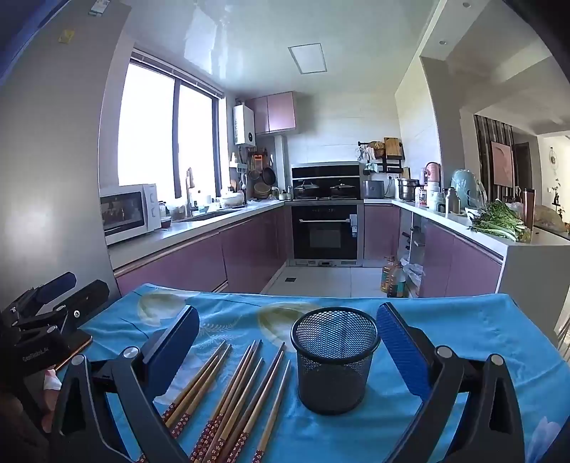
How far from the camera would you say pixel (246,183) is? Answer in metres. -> 2.733 m
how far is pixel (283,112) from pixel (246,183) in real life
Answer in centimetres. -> 113.1 cm
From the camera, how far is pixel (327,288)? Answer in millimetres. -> 2153 mm
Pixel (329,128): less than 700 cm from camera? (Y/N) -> Y
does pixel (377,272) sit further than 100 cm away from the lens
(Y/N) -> Y
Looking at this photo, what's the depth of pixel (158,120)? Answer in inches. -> 57.5 in
